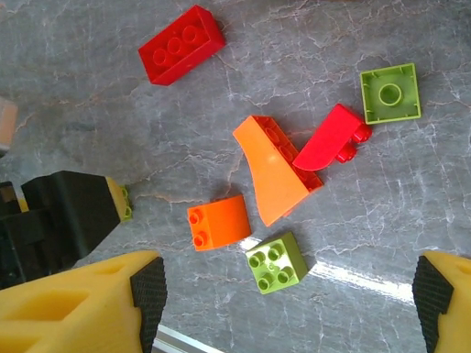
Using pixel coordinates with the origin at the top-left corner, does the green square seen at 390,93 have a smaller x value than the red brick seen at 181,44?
No.
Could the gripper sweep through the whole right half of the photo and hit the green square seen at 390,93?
Yes.
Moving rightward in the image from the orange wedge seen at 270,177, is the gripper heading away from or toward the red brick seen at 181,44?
Away from.
